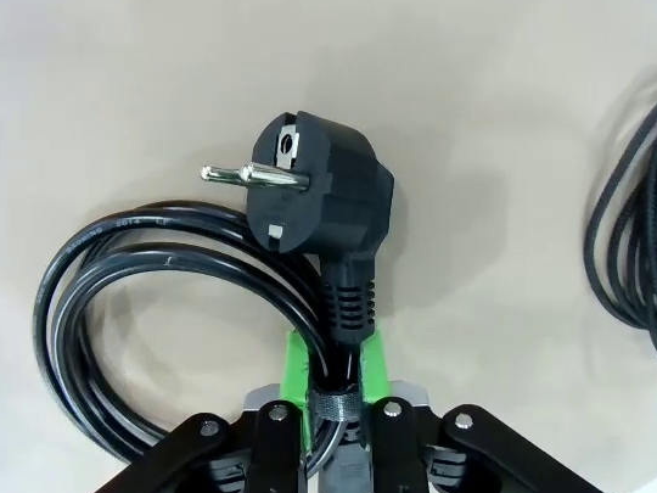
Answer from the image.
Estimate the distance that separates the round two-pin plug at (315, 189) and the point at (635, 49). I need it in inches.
5.6 inches
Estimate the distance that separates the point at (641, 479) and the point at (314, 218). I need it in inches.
11.9 inches
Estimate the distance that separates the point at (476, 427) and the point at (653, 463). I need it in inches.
9.7 inches
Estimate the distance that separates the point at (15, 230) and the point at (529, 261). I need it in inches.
7.9 inches
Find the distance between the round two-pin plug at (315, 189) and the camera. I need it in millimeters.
107 millimeters
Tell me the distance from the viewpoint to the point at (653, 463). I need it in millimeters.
217 millimeters
